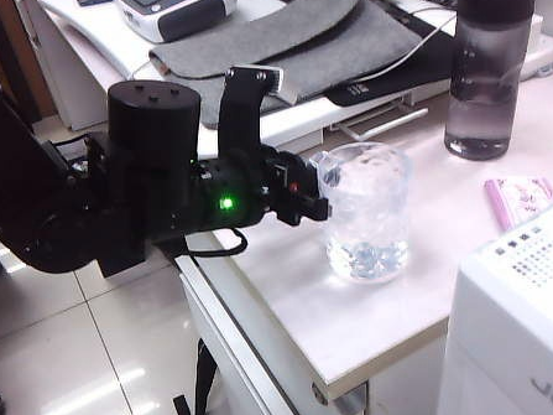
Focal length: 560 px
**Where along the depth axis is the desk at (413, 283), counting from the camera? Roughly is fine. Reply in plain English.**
It's 479 millimetres away.

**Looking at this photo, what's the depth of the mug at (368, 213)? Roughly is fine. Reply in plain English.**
It's 439 millimetres away.

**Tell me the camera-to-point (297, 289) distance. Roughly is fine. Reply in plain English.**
It's about 489 millimetres away.

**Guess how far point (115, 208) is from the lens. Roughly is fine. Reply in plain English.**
Roughly 377 millimetres from the viewpoint.

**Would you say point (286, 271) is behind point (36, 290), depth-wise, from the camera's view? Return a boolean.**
false

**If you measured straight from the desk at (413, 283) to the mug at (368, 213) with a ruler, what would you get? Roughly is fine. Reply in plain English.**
Close to 86 millimetres.

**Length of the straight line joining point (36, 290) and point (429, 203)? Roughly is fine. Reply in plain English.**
About 1363 millimetres.

